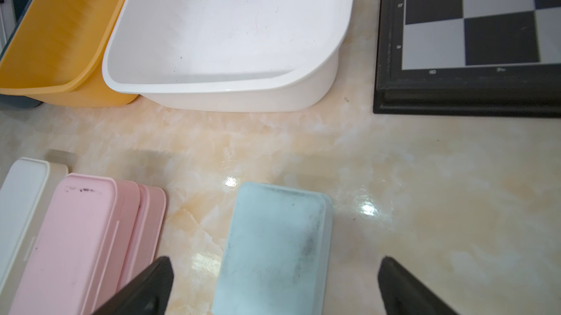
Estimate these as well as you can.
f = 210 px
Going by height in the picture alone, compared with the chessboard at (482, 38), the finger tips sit lower.
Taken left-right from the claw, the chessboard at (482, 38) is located 5.3 in to the right.
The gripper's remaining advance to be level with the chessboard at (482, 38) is 3.7 in.
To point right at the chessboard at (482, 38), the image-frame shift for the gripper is up.
